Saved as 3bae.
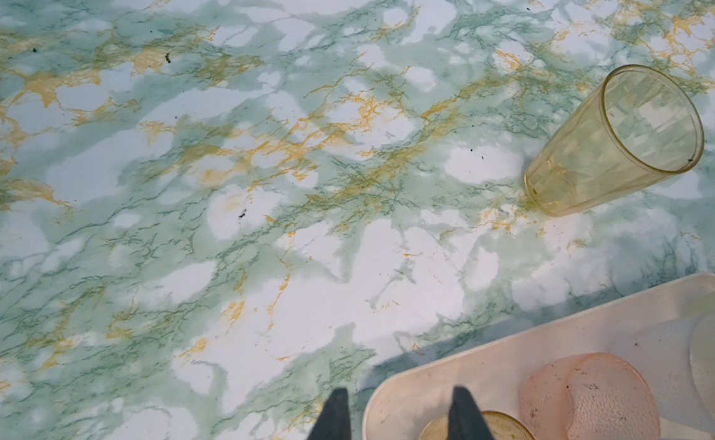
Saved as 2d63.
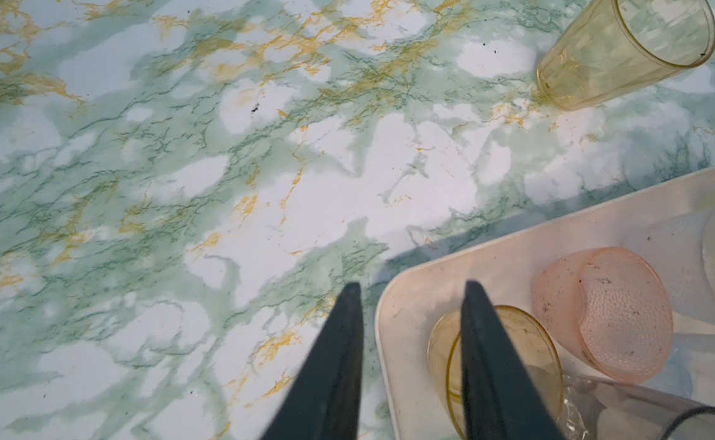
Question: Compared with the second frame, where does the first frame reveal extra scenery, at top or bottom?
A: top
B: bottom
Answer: A

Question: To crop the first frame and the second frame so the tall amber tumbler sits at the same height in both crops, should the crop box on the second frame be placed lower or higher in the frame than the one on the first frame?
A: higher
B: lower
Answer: A

